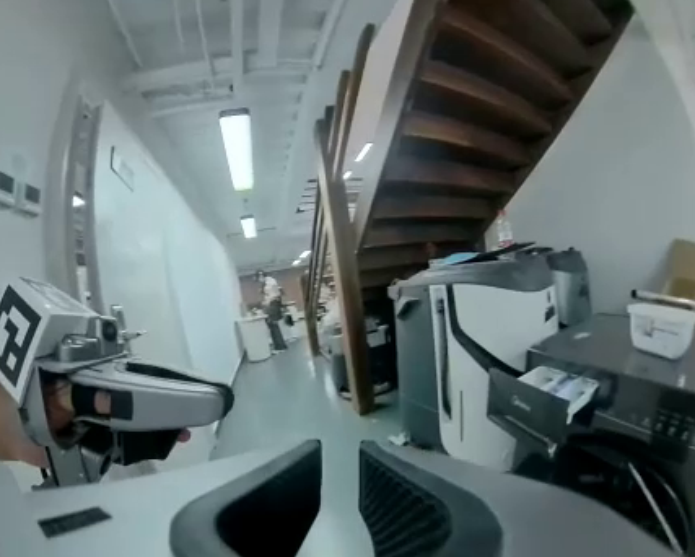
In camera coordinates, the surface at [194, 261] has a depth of 2.07m.
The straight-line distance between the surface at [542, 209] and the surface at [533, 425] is 1.81m.
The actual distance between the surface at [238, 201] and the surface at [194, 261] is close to 1.44m.
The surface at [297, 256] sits 3.71m from the camera.
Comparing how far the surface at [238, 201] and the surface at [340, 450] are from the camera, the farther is the surface at [238, 201].
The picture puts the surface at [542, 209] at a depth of 1.56m.
